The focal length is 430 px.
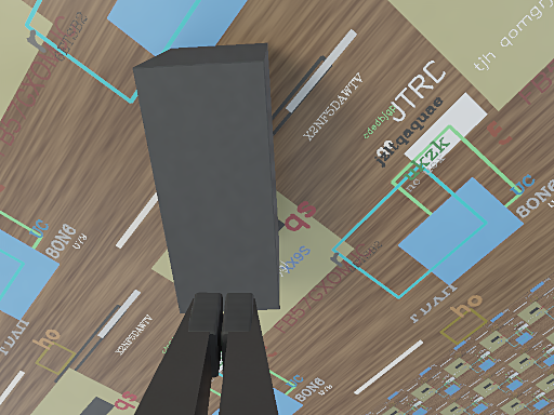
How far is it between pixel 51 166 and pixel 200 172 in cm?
13.0

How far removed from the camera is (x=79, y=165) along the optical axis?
26.5cm

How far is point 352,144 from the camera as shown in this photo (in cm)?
25.9

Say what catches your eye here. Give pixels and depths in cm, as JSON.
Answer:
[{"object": "block", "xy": [214, 168], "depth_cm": 18.9}]

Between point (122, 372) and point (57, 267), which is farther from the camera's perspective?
point (122, 372)

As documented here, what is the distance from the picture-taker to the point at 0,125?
25.4 cm

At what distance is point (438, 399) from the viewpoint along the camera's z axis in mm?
1586

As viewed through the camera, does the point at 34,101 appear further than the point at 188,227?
Yes

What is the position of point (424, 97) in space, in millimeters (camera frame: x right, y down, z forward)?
(85, -63, 247)

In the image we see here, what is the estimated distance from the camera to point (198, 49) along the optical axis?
8.74 inches

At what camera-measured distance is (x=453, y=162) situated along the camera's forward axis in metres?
0.264

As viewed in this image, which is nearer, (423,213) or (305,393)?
(423,213)

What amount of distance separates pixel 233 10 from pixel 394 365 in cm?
28.0

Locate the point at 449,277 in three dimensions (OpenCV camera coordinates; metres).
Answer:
(0.121, 0.049, 0.302)

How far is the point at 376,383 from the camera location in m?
0.347

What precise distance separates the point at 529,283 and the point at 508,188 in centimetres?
8.0

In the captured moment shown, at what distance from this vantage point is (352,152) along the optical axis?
26.1 cm

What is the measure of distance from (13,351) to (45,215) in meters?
0.129
